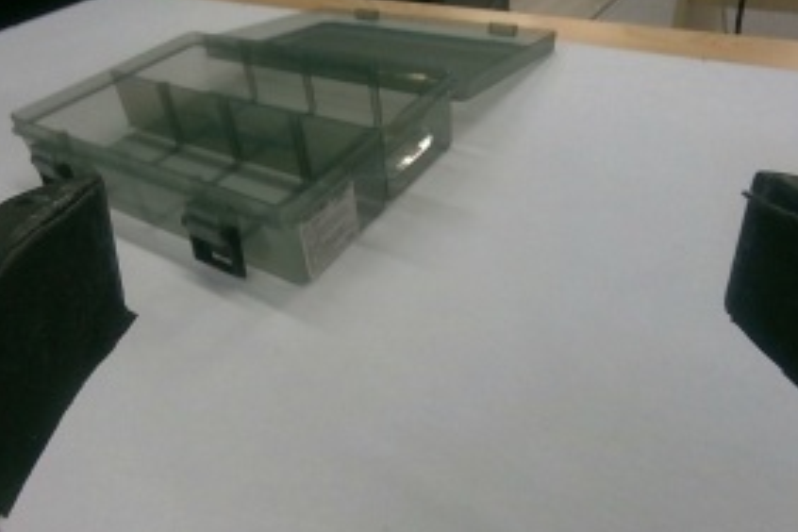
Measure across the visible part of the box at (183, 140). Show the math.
Physical span ≈ 22.2 cm
Edges: (14, 131), (441, 154)
Apparent span = sqrt((441 - 14)^2 + (154 - 131)^2) = 428 px
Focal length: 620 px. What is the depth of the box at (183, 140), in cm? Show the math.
Distance = focal length * physical span / apparent span = 620 * 22.2 / 428 = 32.2 cm
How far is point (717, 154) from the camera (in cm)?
29.2
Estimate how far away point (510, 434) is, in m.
0.185
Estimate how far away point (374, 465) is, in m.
0.182
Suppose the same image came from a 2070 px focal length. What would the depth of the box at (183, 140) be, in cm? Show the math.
Distance = focal length * physical span / apparent span = 2070 * 22.2 / 428 = 107.4 cm
